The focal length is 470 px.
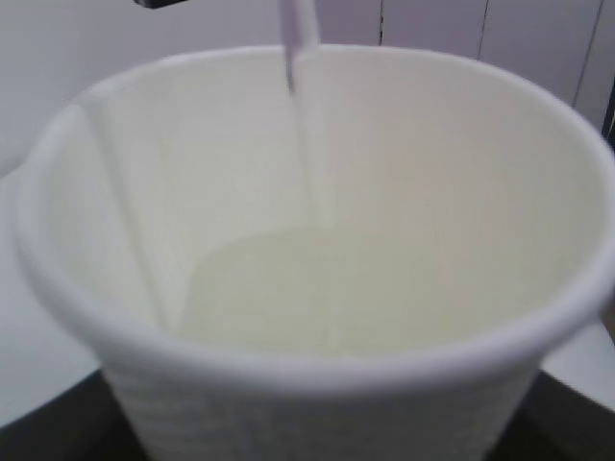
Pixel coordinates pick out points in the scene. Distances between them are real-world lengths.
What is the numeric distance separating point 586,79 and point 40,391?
2536mm

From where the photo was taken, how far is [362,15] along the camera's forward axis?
1.964m

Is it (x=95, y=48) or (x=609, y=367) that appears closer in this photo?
(x=609, y=367)

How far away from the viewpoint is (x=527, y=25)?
206.7cm

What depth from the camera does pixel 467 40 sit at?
2.089m

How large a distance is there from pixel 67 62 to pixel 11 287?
0.365m

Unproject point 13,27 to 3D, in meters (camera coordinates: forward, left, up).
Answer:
(0.554, 0.341, 0.218)

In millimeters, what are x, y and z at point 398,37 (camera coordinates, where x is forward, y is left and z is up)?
(2042, -390, 761)

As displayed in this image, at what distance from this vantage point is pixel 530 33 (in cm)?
208.6

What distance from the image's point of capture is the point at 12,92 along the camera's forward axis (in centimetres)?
57.1

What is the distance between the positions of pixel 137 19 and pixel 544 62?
2.008 meters

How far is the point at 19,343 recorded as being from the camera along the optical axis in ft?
1.066

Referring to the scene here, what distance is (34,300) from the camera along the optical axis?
362 millimetres

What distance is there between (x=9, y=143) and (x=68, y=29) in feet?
0.542

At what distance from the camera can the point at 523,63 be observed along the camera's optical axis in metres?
2.156

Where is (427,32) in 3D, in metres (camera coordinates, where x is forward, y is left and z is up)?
(2.044, -0.514, 0.786)

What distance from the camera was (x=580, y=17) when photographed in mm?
2070

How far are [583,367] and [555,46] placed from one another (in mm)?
2222

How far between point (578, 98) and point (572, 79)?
103 mm
